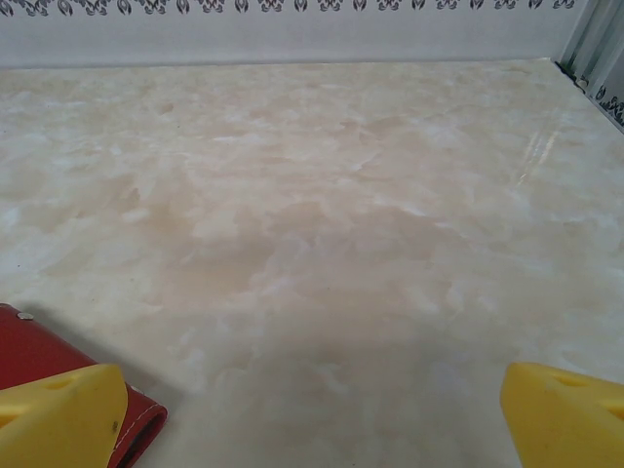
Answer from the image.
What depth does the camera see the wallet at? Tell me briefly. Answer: 16.1 centimeters.
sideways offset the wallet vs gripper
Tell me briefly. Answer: Looks like 11.9 centimeters to the left.
